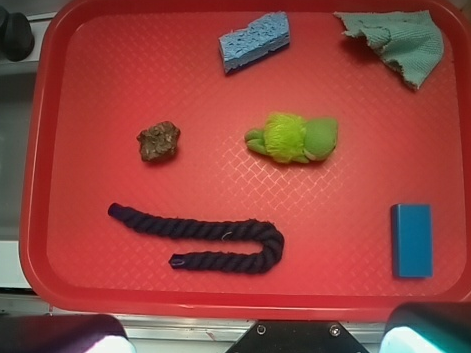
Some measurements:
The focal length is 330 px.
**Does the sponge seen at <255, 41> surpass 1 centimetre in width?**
yes

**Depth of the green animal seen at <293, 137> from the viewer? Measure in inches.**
Around 10.6 inches.

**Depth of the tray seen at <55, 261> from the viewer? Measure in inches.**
Its depth is about 11.7 inches.

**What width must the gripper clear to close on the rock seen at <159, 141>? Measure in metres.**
It measures about 0.034 metres.

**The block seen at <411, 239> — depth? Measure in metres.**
Depth: 0.279 metres.

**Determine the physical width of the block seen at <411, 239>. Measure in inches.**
About 1.3 inches, judging by the image.

